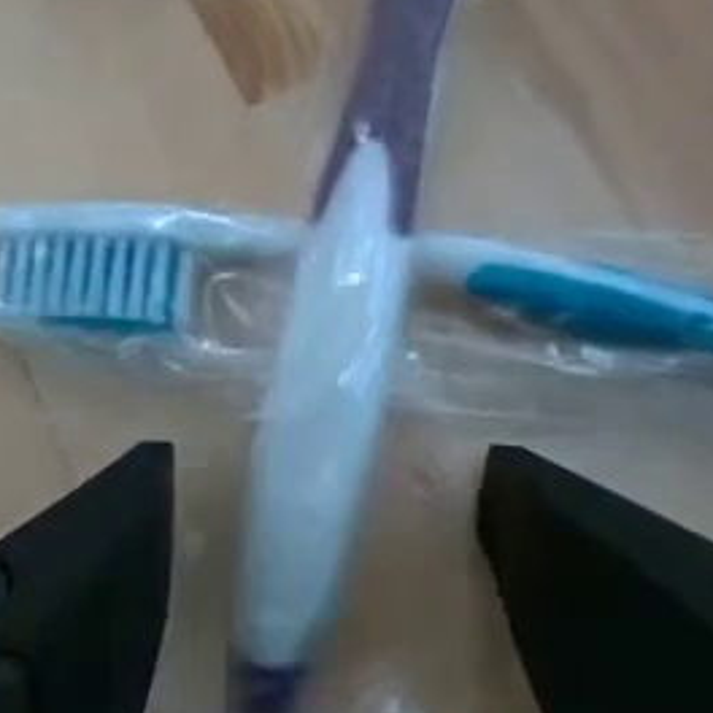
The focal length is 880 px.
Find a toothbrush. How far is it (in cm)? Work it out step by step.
Location: (314, 452)
Edge pixels: (296, 281), (404, 307)
Size in pixels = sqrt((404 - 296)**2 + (307 - 281)**2) = 111 px
Actual size ~ 1.4 cm
Depth = focal length * actual size / size in pixels = 880 * 1.4 / 111 = 11.1 cm
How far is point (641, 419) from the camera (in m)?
0.109
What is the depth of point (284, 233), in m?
0.118
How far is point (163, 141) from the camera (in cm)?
12.5
